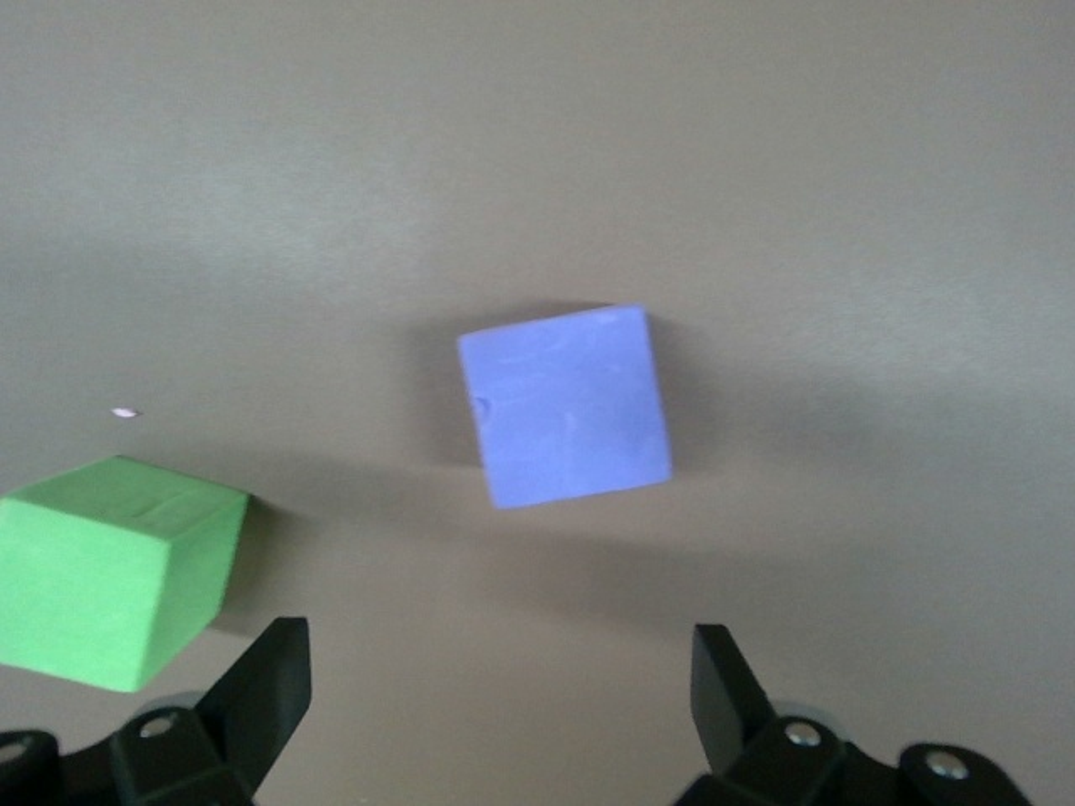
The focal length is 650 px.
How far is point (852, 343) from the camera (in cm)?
26.4
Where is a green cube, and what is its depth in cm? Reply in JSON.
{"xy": [110, 568], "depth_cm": 21.8}
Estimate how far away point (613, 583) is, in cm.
27.9
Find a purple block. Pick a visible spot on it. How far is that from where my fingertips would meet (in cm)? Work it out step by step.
Where the fingertips would meet: pixel (501, 656), depth ≈ 16.4 cm
Purple block: pixel (566, 407), depth ≈ 21.1 cm
Forward = object depth − fingertip depth = 21.1 − 16.4 = 4.7 cm
Right of the fingertips ≈ 1.8 cm
Down from the fingertips ≈ -6.3 cm
Distance = √(forward² + right² + down²) = √(4.7² + 1.8² + (-6.3)²) = 8.1 cm
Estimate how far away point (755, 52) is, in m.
0.248
